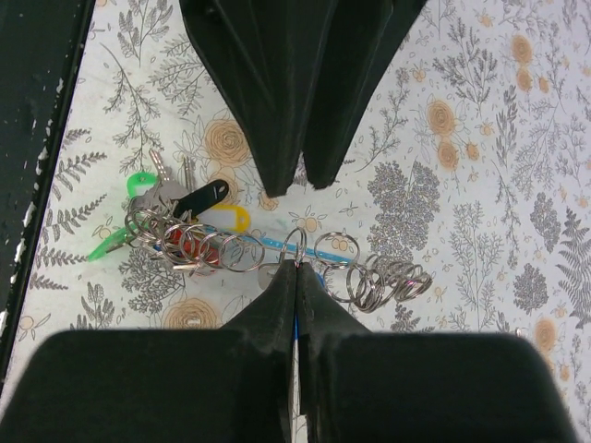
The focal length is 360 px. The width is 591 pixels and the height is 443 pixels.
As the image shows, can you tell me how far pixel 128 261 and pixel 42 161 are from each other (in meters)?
0.09

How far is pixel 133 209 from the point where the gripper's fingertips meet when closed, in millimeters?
159

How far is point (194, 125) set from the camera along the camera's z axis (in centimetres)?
28.3

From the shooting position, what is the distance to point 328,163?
0.491ft

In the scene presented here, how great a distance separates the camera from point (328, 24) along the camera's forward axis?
0.11m

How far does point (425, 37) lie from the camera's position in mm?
389

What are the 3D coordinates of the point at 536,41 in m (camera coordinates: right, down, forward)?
(0.312, -0.241, 0.468)

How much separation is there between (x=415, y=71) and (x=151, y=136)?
27.4 cm

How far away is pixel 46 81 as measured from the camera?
24.5 centimetres

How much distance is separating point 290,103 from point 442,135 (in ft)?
1.04

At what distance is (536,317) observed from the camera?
424 millimetres

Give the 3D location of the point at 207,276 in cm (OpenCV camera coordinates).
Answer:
(-7.0, 3.9, 27.7)

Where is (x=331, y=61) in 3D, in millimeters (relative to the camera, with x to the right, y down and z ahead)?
(12, -61, 134)

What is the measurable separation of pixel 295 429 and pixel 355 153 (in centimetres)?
28.5

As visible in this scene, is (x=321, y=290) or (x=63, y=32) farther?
(x=63, y=32)

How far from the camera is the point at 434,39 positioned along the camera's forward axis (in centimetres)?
39.5

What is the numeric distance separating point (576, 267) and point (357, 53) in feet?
1.61

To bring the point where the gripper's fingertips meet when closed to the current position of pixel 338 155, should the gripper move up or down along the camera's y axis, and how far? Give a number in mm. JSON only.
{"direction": "up", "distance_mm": 47}

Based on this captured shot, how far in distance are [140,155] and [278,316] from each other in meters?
0.22

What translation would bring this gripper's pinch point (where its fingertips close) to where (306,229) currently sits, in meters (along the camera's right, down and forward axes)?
(0.007, -0.015, 0.165)

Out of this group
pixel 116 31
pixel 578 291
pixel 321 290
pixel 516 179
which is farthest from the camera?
pixel 578 291

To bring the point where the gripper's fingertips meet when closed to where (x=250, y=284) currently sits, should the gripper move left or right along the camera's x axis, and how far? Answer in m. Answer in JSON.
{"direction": "left", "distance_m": 0.038}

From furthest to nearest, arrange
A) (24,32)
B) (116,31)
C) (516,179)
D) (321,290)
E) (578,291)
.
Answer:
(578,291) → (516,179) → (116,31) → (24,32) → (321,290)

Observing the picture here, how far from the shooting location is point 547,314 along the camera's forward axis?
431 millimetres

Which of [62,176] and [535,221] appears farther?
[535,221]

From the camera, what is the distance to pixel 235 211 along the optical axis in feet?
0.95

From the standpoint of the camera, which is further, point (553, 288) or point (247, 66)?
point (553, 288)
